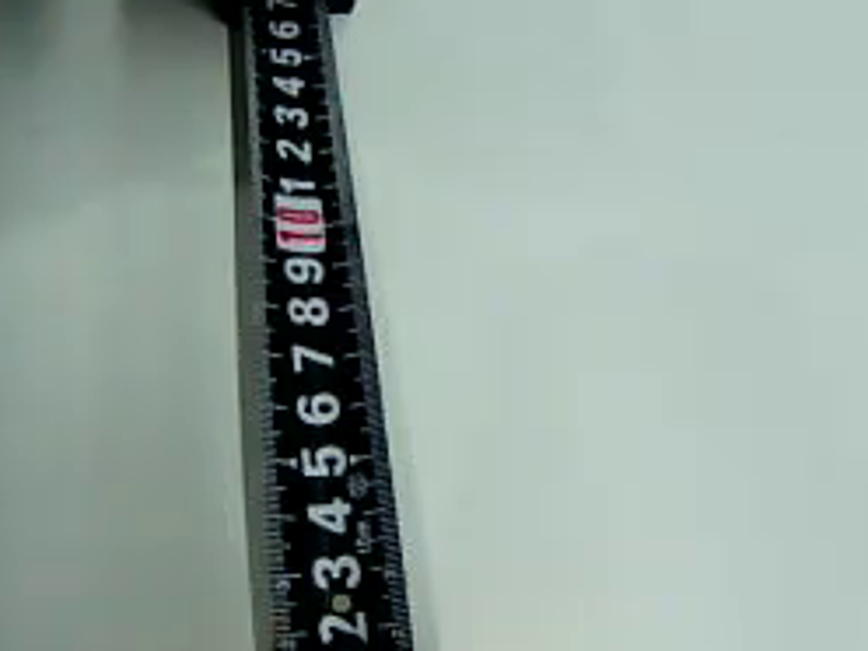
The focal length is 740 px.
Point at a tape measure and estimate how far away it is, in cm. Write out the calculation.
Position in the image: (323, 498)
Opposite edges: (247, 381), (376, 365)
Span in pixels = sqrt((376 - 247)^2 + (381 - 365)^2) = 130 px
True span ≈ 2.4 cm
Distance from the camera = focal length * true span / span in pixels = 740 * 2.4 / 130 = 13.7 cm
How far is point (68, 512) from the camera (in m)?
0.140
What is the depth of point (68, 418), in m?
0.148
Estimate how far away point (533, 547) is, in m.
0.134
